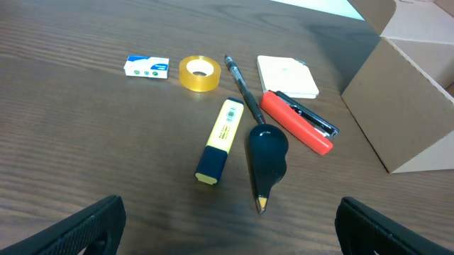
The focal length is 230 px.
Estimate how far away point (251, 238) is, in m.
0.201
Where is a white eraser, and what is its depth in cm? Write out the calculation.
Pixel: (142, 66)
Edge pixels: (125, 65), (167, 68)
Size in the image = sqrt((167 - 125)**2 + (68 - 65)**2) = 42 px
True size ~ 5.3 cm
Depth = focal length * true size / size in the image = 230 * 5.3 / 42 = 29.0 cm
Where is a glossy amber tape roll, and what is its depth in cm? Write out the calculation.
Pixel: (199, 68)
Edge pixels: (179, 73), (220, 73)
Size in the image = 220 - 179 = 41 px
True size ~ 5.3 cm
Depth = focal length * true size / size in the image = 230 * 5.3 / 41 = 29.7 cm
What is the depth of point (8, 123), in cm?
22.7
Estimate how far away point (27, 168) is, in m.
0.204
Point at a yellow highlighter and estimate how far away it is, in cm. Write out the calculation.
Pixel: (210, 167)
Edge pixels: (209, 137), (230, 144)
Size in the image = sqrt((230 - 209)**2 + (144 - 137)**2) = 22 px
True size ~ 2.3 cm
Depth = focal length * true size / size in the image = 230 * 2.3 / 22 = 24.0 cm
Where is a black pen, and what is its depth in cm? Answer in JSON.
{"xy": [251, 103], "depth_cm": 29.5}
